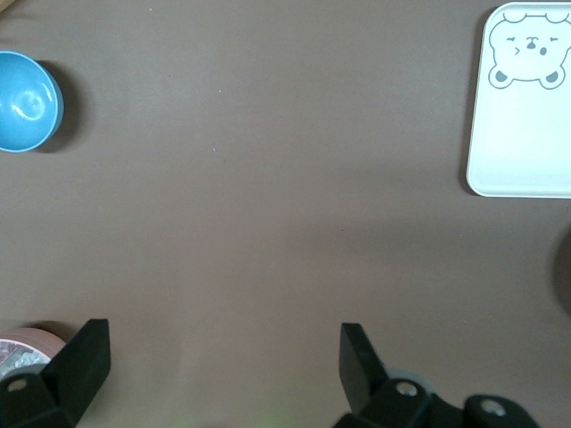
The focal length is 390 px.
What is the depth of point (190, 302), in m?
0.635
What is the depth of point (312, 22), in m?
0.550
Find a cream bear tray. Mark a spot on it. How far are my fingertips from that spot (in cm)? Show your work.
Where the fingertips would meet: at (226, 344), depth ≈ 16.4 cm
Cream bear tray: at (520, 143), depth ≈ 56.5 cm
Ahead = object depth − fingertip depth = 56.5 − 16.4 = 40.1 cm
Right of the fingertips ≈ 40.4 cm
Down from the fingertips ≈ -13.9 cm
Straight-line distance = √(ahead² + right² + down²) = √(40.1² + 40.4² + (-13.9)²) = 58.6 cm
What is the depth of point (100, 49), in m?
0.569
